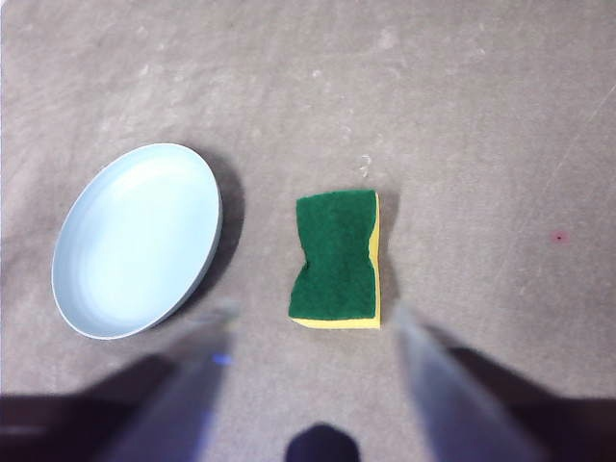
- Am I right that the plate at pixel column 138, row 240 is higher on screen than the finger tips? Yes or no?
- Yes.
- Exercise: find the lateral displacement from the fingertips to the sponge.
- 15 mm right.
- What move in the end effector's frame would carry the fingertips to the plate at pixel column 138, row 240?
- 180 mm left, then 97 mm down, then 303 mm forward.
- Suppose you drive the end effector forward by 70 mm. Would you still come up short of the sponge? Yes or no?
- Yes.
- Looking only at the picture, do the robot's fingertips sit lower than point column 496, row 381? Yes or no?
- No.
